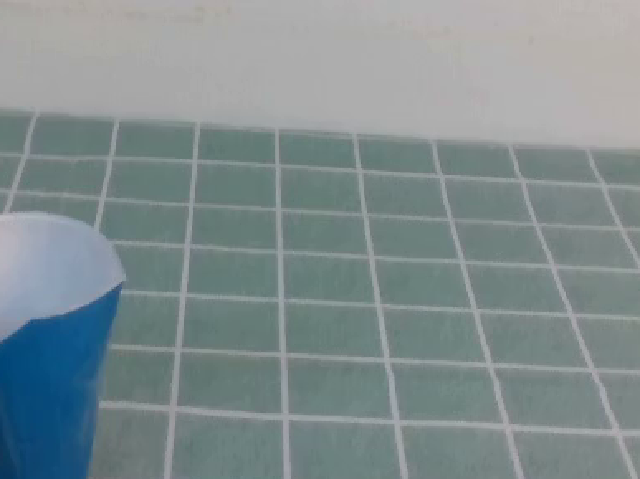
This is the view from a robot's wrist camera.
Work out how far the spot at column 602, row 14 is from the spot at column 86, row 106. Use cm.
30

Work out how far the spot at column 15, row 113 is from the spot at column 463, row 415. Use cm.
32

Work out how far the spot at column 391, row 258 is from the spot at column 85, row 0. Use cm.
22

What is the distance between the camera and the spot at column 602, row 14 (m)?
0.59

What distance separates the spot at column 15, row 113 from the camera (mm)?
584

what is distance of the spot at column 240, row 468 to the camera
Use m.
0.39

